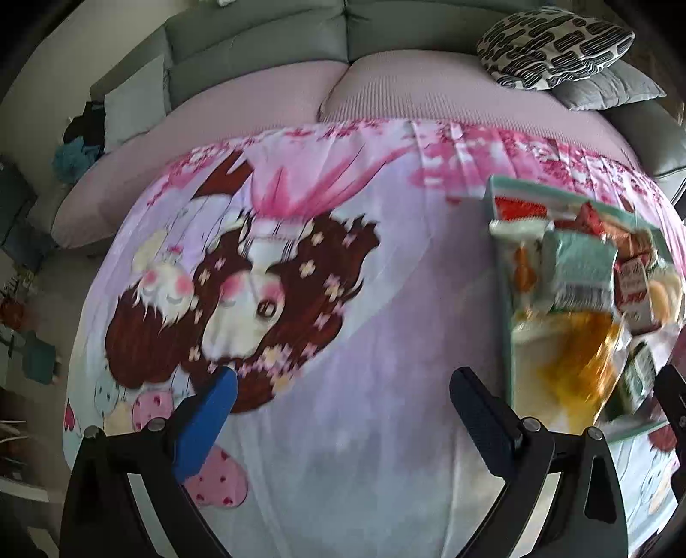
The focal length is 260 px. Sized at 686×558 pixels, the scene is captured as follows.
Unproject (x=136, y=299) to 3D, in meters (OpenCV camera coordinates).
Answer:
(-0.238, 0.005, 0.236)

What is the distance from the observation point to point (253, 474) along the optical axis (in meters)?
0.152

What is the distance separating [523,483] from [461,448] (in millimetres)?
117

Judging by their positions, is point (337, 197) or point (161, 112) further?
point (161, 112)

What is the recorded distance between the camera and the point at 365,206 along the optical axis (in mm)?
241

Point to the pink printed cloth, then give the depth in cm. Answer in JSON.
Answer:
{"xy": [386, 301], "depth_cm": 19.7}

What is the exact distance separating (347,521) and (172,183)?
47.9 centimetres

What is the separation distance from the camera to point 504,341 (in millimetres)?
155

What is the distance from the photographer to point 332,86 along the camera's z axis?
518 millimetres

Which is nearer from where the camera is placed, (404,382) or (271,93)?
(404,382)

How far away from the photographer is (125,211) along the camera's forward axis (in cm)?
56.7

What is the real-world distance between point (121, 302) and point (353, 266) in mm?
282

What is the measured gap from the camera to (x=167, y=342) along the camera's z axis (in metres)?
0.213

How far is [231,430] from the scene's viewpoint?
17.0 centimetres

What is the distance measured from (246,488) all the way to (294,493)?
3.9 centimetres

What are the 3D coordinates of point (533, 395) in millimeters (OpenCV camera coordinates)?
(136, 71, 140)

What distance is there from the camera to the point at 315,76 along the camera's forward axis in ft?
1.743

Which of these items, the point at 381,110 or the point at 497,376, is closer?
the point at 497,376
